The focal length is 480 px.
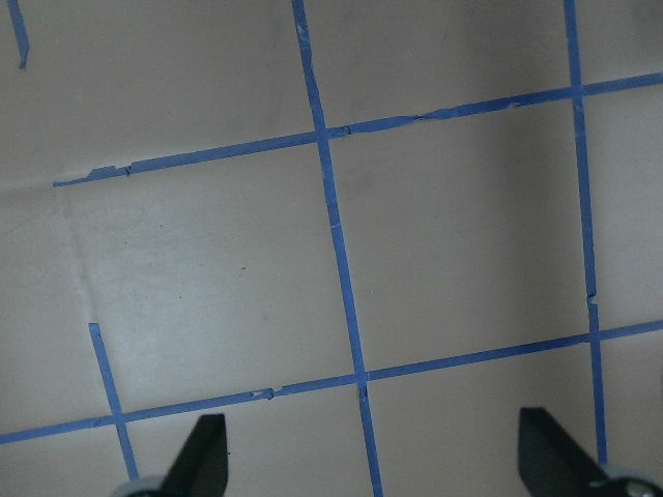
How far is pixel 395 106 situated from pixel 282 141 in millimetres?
108

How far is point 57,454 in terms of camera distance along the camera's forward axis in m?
0.488

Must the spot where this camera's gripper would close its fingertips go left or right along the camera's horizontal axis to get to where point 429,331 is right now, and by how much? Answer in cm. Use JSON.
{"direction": "right", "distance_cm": 8.3}

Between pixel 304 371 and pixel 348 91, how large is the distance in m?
0.271

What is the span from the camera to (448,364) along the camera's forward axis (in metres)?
0.485

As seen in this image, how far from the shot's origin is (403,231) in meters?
0.459

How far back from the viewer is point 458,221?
1.505ft

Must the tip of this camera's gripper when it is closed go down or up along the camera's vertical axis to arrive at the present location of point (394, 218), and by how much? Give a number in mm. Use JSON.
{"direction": "up", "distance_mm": 86}

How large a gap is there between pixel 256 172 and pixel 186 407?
0.245m

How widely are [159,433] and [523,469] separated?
434 mm

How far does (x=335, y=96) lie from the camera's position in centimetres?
43.5

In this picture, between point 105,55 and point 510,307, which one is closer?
point 105,55

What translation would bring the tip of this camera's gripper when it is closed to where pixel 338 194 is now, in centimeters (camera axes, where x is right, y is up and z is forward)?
(-0.8, 10.9, 29.1)

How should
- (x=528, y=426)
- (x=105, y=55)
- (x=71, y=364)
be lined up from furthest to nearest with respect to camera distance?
(x=71, y=364) > (x=105, y=55) > (x=528, y=426)

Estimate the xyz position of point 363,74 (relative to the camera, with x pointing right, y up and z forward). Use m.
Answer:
(0.026, 0.157, 0.432)

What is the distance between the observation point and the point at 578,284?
1.553 feet

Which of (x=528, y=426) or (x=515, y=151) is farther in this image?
(x=515, y=151)

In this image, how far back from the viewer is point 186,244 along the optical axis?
0.455 metres

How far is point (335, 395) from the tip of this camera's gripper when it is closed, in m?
0.338

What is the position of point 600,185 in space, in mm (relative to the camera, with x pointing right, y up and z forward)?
(253, 60, 457)

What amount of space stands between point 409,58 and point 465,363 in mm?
299

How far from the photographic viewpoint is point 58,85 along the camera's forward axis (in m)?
0.427

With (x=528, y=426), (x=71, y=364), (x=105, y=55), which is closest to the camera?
(x=528, y=426)

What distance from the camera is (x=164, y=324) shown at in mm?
468

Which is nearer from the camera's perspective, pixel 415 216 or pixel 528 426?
pixel 528 426

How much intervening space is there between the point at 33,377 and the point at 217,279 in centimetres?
20.9

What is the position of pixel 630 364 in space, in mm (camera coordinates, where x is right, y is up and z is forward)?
(303, -119, 490)
